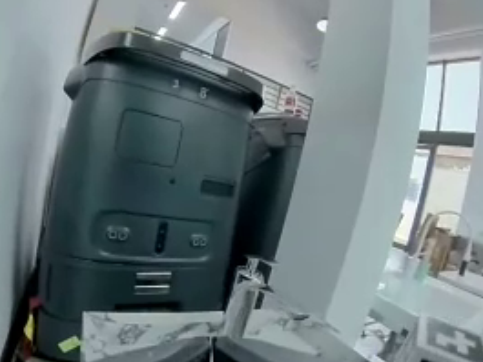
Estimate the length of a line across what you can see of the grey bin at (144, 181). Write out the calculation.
Real size ≈ 54.7 cm
Opposite edges: (49, 188), (240, 219)
Size in the image = √((240 - 49)² + (219 - 188)²) = 193 px
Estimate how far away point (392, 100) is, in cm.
56.6
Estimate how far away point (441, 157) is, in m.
4.496
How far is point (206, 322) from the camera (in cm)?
43.3
